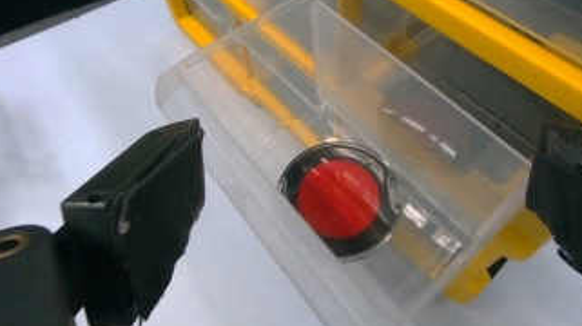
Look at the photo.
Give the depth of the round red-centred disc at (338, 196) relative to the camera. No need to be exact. Maybe 19 cm.
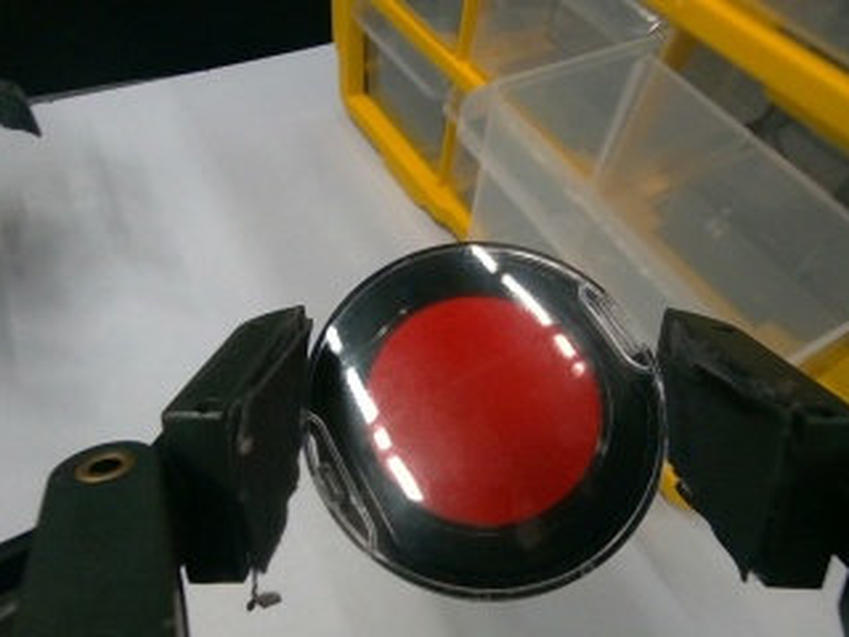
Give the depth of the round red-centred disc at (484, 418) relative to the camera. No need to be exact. Maybe 8 cm.
